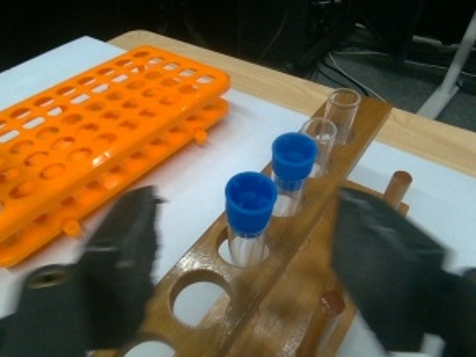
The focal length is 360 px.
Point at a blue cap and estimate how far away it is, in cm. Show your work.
Location: (250, 189)
Opposite edges: (251, 171), (251, 235)
Size in the image = 235 - 171 = 64 px
Actual size: about 2.1 cm
Distance = focal length * actual size / size in the image = 360 * 2.1 / 64 = 11.8 cm
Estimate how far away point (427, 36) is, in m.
1.802
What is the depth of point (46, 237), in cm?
24.1
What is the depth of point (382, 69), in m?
1.681
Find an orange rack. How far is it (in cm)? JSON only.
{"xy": [59, 150], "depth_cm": 25.6}
